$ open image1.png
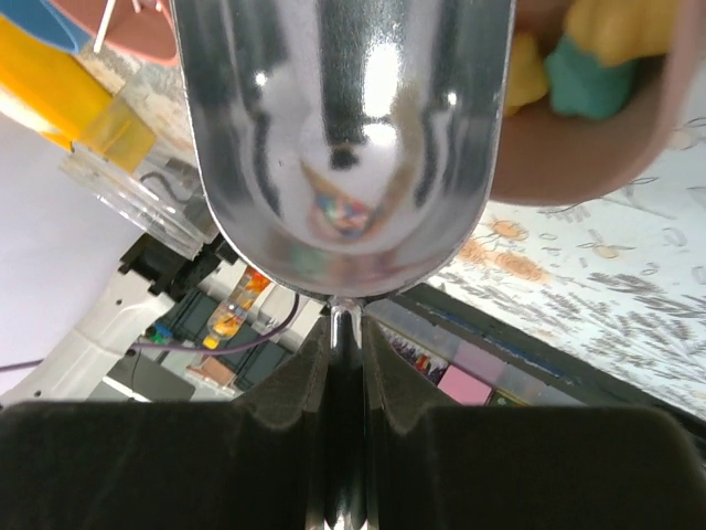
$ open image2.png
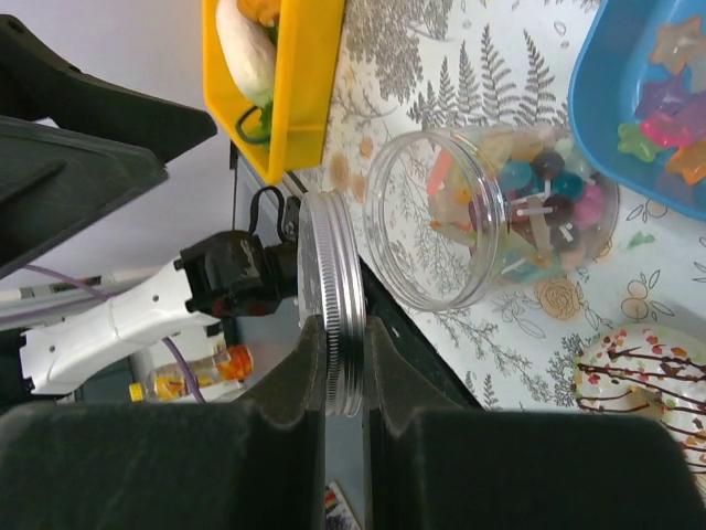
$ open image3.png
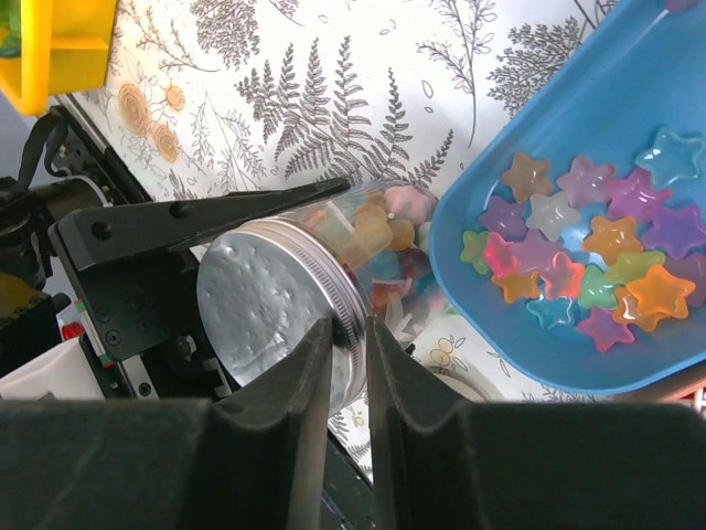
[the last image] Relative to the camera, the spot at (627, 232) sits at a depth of 17.1 centimeters.
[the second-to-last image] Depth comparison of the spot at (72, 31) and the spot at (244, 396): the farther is the spot at (72, 31).
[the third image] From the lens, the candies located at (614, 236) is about 17.4 centimeters away.
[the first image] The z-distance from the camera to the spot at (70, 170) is 21.8 centimeters.
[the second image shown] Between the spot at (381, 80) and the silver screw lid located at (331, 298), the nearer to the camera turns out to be the silver screw lid located at (331, 298).
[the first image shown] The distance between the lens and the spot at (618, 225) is 17.1 centimeters.
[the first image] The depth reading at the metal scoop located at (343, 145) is 8.3 centimeters.
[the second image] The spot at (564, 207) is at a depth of 19.9 centimeters.
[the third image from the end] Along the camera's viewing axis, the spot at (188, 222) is 22.8 centimeters out.
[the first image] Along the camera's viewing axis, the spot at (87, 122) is 42.7 centimeters out.
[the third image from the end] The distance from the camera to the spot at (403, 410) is 7.3 centimeters.
